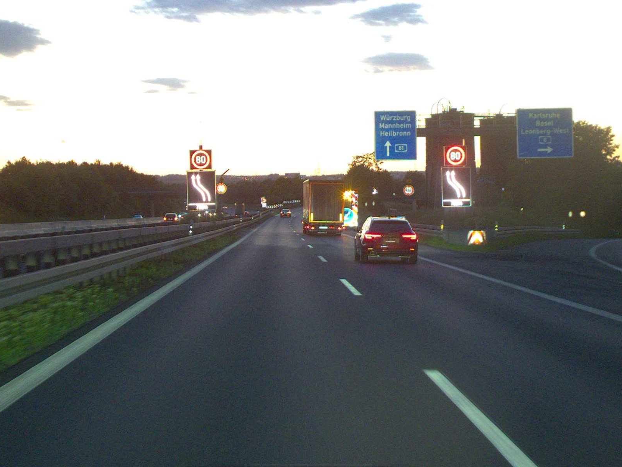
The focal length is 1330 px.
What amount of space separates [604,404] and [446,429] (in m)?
2.02

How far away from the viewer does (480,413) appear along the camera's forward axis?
10111 millimetres

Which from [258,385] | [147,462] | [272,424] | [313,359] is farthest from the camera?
[313,359]

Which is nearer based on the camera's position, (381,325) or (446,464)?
(446,464)

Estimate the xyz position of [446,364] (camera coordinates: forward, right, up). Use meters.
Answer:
(13.28, 1.35, -1.29)

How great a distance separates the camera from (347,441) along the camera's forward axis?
8806mm

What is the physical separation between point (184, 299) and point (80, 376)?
1075 centimetres

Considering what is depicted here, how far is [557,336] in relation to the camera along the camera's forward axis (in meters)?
16.5

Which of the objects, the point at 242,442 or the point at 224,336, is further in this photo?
the point at 224,336

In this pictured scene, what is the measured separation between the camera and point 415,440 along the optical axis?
8994 mm

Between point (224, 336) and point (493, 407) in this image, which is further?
point (224, 336)

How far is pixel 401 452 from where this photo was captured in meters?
8.53

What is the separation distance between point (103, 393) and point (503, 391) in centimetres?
337

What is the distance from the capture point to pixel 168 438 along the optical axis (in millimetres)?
8984

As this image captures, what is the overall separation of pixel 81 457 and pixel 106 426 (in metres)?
1.24

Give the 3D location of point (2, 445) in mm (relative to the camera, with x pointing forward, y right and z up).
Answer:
(8641, -2008, -1368)

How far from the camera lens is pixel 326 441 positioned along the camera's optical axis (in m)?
8.85

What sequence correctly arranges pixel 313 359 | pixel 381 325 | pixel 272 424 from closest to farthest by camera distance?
pixel 272 424 < pixel 313 359 < pixel 381 325

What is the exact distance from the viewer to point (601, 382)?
39.9 ft

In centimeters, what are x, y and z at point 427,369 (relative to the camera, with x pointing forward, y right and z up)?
(1310, 114, -132)

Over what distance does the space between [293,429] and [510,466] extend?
193 centimetres

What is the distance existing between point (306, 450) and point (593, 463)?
179 centimetres

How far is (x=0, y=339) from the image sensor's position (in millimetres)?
13985
